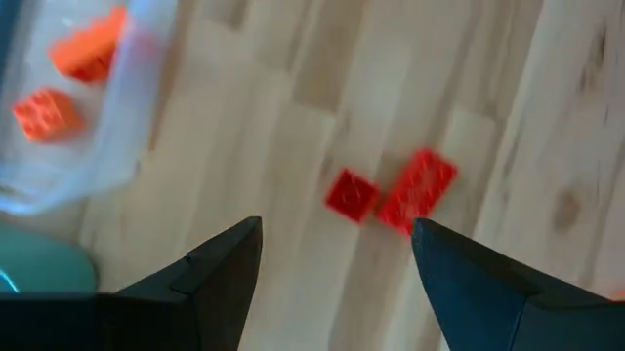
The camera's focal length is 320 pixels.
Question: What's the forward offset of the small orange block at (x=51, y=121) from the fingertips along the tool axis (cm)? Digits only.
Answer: 13.8

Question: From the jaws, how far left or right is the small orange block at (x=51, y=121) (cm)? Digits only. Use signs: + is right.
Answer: -20.9

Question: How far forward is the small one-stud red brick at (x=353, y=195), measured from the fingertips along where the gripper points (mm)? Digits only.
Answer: 119

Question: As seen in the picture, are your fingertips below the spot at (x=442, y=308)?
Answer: no

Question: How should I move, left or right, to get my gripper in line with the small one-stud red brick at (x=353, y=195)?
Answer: right

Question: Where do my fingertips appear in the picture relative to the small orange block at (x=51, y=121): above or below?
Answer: below

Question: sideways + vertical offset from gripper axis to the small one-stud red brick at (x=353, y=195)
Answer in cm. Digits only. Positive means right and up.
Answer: (1.8, -3.6)

